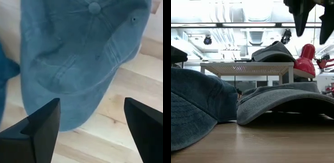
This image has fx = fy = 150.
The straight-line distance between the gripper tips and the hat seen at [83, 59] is one hundred ten millimetres.
